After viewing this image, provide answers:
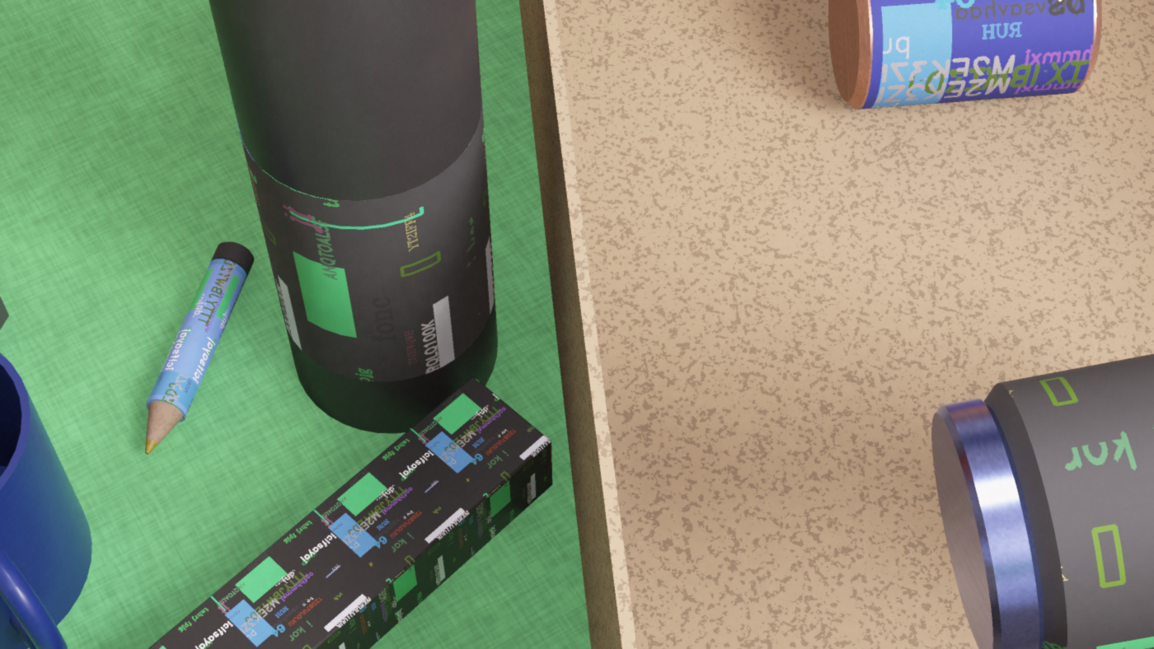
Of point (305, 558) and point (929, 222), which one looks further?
point (929, 222)

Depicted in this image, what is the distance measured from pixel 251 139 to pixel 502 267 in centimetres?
19.9

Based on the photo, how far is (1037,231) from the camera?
807mm

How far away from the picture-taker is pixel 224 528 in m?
0.724

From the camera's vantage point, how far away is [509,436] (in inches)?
27.80

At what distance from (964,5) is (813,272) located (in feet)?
0.445

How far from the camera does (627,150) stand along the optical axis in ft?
2.736

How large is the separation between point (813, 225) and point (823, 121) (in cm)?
6.3

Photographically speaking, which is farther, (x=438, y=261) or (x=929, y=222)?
(x=929, y=222)

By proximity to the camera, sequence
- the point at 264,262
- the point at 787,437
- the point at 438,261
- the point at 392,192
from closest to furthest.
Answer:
the point at 392,192, the point at 438,261, the point at 787,437, the point at 264,262

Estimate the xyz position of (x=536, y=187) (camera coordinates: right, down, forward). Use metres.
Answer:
(-0.019, -0.063, 0.825)

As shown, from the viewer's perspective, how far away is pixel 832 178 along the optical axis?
0.824m

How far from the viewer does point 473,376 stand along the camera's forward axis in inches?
28.47

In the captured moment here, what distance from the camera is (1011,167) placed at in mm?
828

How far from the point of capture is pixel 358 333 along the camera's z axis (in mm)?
689

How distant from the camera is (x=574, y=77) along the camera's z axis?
860mm

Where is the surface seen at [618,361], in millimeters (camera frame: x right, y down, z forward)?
(18, 16, 766)

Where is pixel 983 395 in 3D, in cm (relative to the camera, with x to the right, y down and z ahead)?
(17.2, 3.0, 75.6)

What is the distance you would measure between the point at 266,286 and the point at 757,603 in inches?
10.24

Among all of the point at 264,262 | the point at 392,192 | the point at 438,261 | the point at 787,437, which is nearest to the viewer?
the point at 392,192

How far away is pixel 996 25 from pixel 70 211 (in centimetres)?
42.5

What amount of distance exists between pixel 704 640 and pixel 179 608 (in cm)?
20.6

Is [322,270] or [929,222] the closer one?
[322,270]
